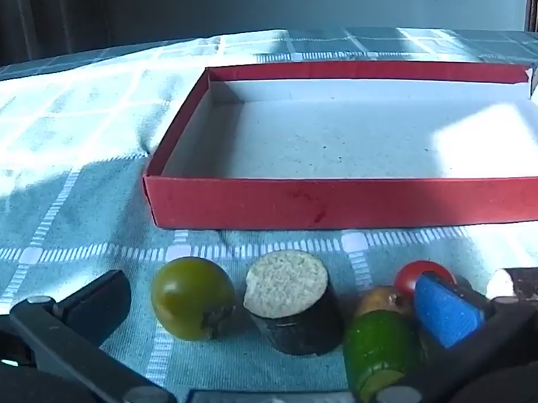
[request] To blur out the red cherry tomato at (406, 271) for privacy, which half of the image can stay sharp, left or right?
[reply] left
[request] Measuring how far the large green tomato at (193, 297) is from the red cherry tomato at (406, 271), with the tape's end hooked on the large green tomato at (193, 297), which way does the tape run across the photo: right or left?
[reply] right
